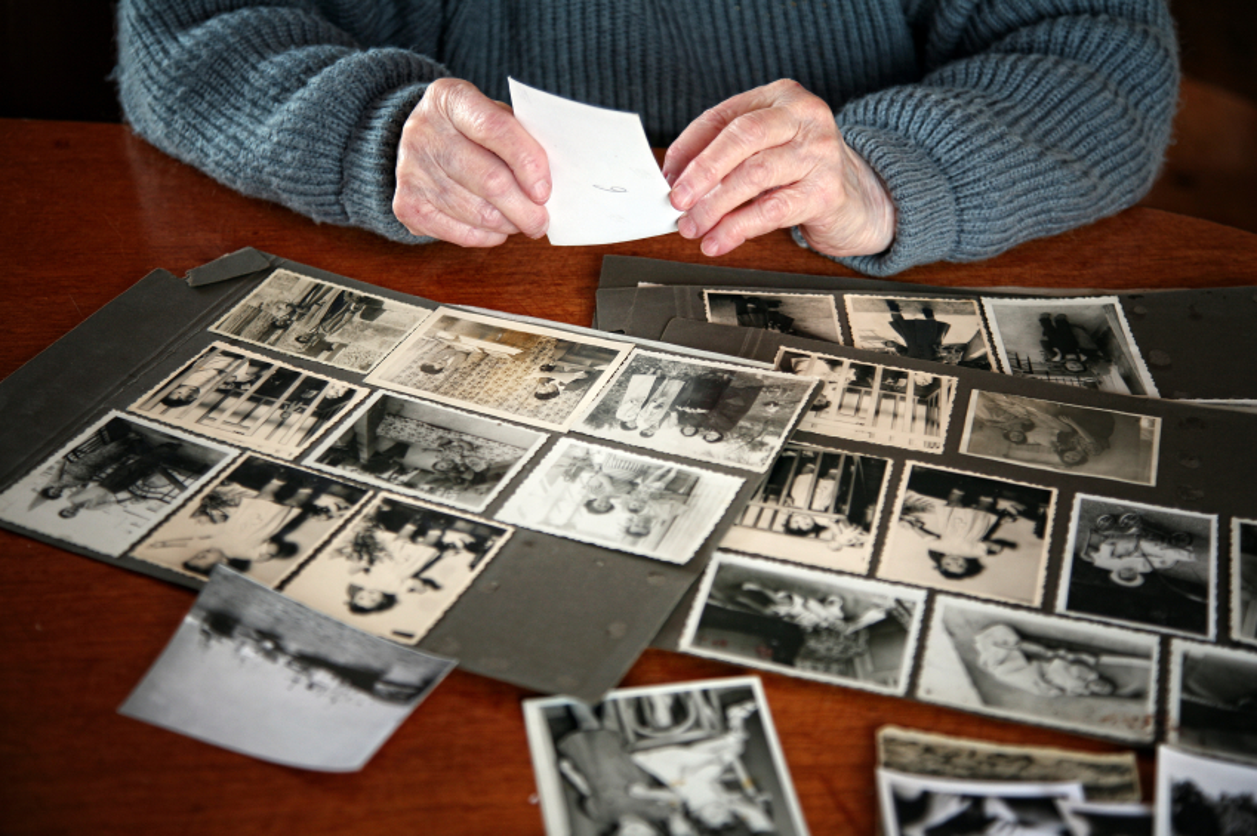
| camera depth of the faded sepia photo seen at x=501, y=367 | 52.8 centimeters. |
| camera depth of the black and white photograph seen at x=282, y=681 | 40.6 centimeters. |
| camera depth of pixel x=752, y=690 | 41.0 centimeters. |
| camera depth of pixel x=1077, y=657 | 41.7 centimeters. |
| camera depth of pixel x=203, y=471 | 47.4 centimeters. |
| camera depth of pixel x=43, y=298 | 56.3 centimeters. |
